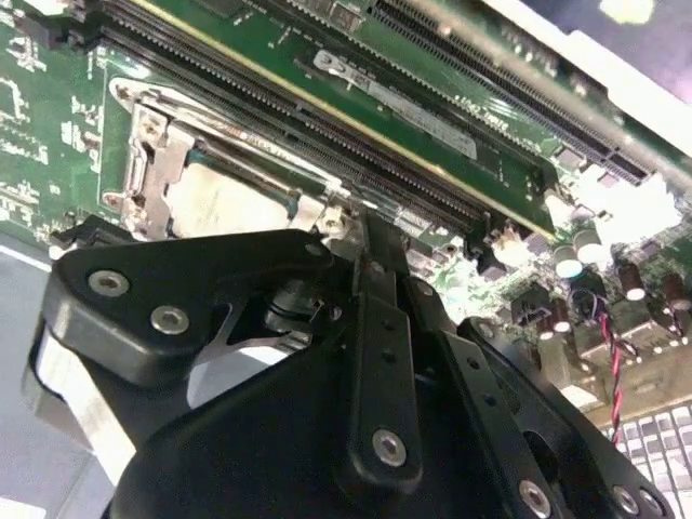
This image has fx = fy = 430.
depth from camera for point (266, 270)
(in centimetres) Answer: 9.9
camera to point (391, 78) distance pls
(in centimetres) Answer: 11.7
Could you work out the distance between point (391, 78) and point (266, 270)? (in centimetres) Answer: 6.3
